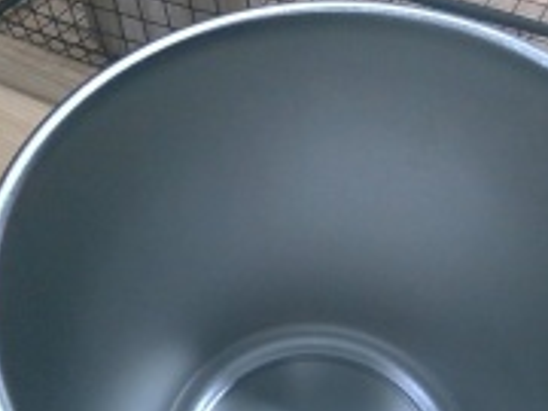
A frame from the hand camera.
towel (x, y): Not in the image
